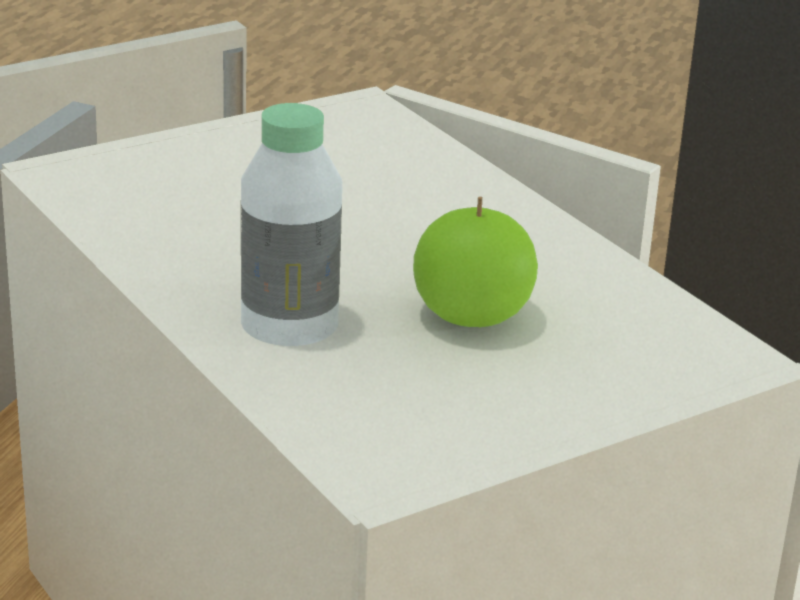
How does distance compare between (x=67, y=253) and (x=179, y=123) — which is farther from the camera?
(x=179, y=123)

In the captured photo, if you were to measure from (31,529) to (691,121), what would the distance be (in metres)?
1.908

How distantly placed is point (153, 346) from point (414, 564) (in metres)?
0.204

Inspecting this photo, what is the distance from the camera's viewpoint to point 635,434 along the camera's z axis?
0.842m

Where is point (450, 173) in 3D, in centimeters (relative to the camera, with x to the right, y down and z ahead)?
(3.0, -7.6, 108.3)

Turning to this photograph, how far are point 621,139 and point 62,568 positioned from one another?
10.169 feet

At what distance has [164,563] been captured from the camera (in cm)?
98.2

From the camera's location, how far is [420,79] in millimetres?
4370

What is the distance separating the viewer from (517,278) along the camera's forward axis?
2.936ft

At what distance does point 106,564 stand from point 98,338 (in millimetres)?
158

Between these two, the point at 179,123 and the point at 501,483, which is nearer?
the point at 501,483

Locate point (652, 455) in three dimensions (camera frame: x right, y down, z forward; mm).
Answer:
(120, 74, 854)

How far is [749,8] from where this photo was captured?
2.775 m

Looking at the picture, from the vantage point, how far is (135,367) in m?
0.949

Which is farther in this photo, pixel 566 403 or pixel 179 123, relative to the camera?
pixel 179 123

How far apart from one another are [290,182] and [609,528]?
0.225 m

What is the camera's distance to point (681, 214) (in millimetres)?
2976

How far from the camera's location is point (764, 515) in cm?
92.7

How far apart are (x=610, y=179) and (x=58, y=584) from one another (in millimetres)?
437

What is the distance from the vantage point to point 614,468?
0.843m

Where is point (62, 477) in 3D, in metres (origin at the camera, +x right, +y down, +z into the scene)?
(-0.206, 0.108, 1.099)

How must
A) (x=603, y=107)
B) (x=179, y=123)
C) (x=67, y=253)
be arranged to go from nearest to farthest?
(x=67, y=253) → (x=179, y=123) → (x=603, y=107)

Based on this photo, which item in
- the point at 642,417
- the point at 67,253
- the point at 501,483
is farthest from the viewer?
the point at 67,253
